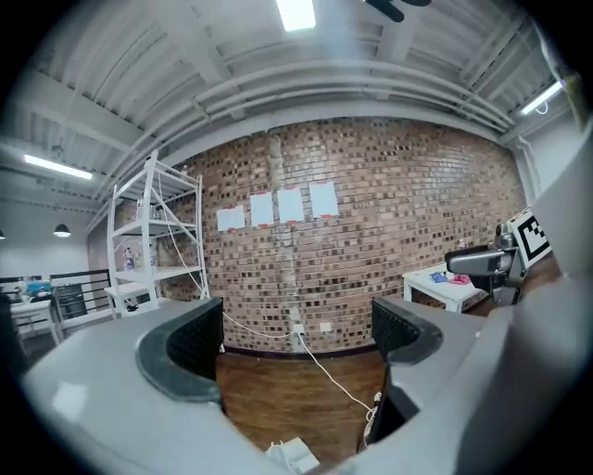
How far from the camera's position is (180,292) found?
1305mm

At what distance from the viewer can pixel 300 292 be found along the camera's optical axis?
3.794ft

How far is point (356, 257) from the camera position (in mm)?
1119

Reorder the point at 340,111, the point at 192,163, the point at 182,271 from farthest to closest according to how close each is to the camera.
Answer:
the point at 192,163, the point at 340,111, the point at 182,271

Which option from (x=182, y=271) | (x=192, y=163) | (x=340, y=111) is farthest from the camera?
(x=192, y=163)

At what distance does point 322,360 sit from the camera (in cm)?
105.8

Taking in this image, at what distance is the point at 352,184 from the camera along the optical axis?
3.765ft

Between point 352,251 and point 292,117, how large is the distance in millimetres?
1482

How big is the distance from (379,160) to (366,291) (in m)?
1.204

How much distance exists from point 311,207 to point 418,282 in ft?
3.410

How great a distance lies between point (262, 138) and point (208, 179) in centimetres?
72.4

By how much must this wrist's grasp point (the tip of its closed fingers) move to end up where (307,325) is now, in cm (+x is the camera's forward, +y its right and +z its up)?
(102.3, 6.2, -77.9)

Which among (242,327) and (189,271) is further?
(242,327)

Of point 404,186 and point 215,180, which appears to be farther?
point 215,180

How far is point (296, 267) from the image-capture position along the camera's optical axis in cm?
117.1

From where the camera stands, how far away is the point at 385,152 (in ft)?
3.675

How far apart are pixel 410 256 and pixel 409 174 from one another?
30.33 inches

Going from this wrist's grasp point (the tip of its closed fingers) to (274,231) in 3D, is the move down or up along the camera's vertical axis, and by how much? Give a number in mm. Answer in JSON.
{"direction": "up", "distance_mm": 67}

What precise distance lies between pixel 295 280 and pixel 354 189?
3.078 ft

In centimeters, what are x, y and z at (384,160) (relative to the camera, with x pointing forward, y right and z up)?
(111.9, 80.8, 69.0)

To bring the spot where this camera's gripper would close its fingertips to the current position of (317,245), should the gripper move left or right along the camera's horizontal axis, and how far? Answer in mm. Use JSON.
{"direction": "right", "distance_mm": 142}

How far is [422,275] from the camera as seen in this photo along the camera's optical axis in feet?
2.999

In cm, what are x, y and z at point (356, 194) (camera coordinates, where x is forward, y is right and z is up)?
(114.1, 49.1, 33.4)

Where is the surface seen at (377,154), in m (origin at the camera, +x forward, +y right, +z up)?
(1.129, 0.740, 0.745)

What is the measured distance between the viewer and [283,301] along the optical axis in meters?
1.168

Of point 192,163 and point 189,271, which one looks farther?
point 192,163

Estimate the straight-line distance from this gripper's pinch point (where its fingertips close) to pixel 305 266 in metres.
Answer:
1.079
